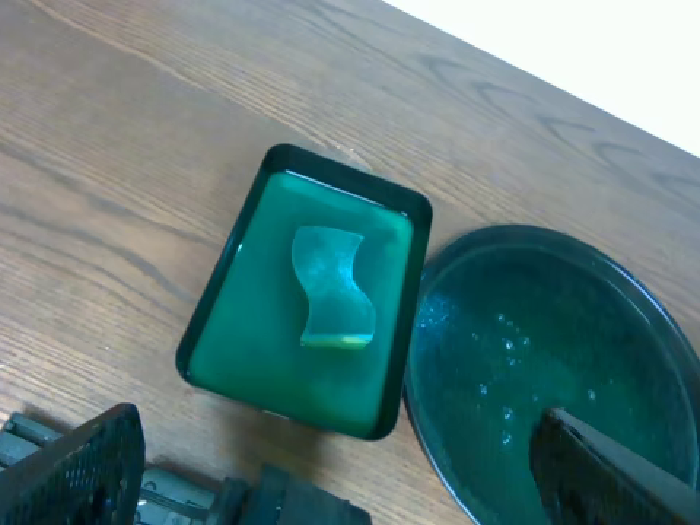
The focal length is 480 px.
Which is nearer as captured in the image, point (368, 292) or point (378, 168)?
point (368, 292)

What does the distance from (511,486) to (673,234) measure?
45.6 cm

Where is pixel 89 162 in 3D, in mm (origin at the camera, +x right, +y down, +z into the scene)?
(-265, -102, 473)

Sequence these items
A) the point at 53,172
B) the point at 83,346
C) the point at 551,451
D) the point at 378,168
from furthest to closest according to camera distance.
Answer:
the point at 378,168, the point at 53,172, the point at 83,346, the point at 551,451

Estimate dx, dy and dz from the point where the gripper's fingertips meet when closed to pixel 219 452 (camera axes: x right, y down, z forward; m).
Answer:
(-0.103, 0.121, 0.286)

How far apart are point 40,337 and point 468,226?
1.482 feet

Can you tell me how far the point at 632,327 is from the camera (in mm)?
558

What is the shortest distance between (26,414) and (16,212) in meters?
0.19

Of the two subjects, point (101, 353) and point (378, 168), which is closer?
point (101, 353)

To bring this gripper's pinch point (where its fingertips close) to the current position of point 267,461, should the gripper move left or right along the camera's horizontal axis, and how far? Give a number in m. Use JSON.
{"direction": "left", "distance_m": 0.065}

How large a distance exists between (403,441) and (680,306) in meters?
0.42

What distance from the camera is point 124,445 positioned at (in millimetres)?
87

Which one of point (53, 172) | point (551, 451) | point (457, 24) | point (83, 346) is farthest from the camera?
point (457, 24)

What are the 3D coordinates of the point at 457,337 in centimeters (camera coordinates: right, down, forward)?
(11.0, 7.7, 48.9)

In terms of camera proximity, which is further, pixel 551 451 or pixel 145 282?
pixel 145 282

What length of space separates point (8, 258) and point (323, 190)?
308 mm

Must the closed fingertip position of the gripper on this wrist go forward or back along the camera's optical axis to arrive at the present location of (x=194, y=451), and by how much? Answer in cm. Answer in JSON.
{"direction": "forward", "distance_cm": 28.2}

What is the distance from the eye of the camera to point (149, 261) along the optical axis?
1.446 feet

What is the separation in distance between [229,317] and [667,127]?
752mm

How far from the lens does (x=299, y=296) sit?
0.46 metres

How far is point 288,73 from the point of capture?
2.009ft

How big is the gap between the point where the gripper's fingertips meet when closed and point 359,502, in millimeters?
338

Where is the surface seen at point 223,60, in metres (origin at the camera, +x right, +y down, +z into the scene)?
(-0.160, -0.255, 0.593)

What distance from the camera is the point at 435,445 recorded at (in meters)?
0.42

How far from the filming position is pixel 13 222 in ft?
1.39

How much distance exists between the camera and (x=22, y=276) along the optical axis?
0.40m

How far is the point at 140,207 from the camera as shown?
1.524 ft
